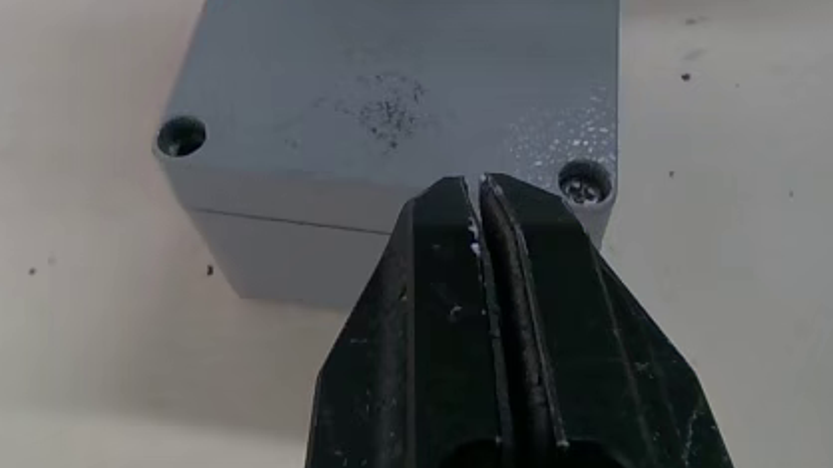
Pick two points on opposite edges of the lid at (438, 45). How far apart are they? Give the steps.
True size ~ 6.8 cm
Endpoints: (196, 29), (615, 58)
Size in the image = sqrt((615 - 196)**2 + (58 - 29)**2) = 420 px
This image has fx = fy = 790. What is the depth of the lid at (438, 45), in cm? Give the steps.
Depth = focal length * true size / size in the image = 790 * 6.8 / 420 = 12.8 cm
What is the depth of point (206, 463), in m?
0.15
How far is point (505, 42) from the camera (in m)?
0.13
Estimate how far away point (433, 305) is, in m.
0.07
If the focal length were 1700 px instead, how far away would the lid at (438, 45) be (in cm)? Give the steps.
Depth = focal length * true size / size in the image = 1700 * 6.8 / 420 = 27.5 cm
